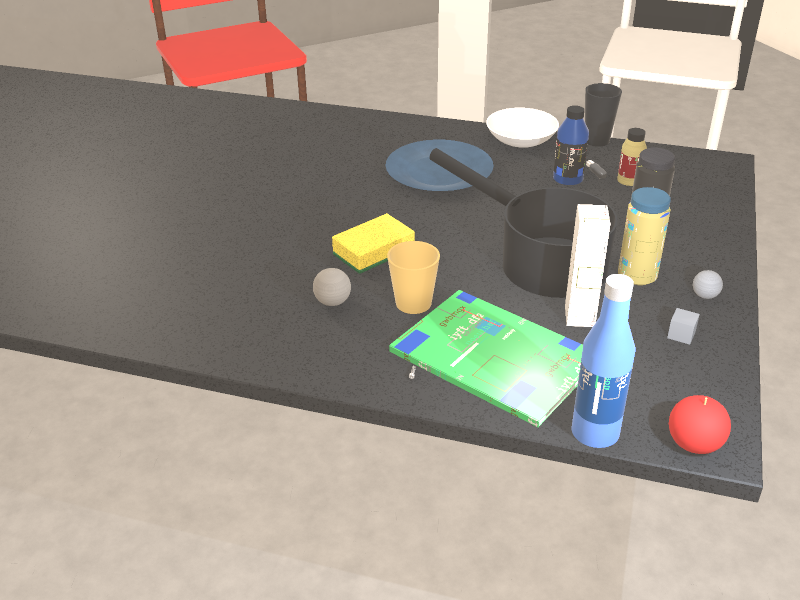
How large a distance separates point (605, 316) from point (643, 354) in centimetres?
26.7

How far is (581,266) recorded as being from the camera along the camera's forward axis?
49.47 inches

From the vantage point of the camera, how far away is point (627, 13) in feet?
10.732

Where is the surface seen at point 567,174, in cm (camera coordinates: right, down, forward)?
(30.1, -22.6, 163.8)

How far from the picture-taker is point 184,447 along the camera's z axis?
228.1 cm

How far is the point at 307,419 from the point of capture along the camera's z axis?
235.7cm

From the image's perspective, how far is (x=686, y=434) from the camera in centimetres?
108.5

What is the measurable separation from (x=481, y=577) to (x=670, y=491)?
520 millimetres

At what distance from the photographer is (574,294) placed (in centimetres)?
128.6

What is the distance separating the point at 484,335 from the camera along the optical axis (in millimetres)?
1287

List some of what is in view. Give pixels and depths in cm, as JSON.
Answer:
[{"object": "cube", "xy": [683, 326], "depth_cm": 127.3}, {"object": "bottle", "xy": [631, 155], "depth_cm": 161.1}]

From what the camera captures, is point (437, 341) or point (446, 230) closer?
point (437, 341)

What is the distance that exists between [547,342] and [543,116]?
2.267ft

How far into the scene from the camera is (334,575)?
1.970 meters

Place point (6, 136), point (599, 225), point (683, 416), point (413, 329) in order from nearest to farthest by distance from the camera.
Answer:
point (683, 416), point (599, 225), point (413, 329), point (6, 136)

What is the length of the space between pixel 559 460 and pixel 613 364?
0.549 feet

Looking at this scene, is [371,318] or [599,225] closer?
[599,225]

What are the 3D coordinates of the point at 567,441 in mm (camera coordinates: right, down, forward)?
(209, 176, 1136)
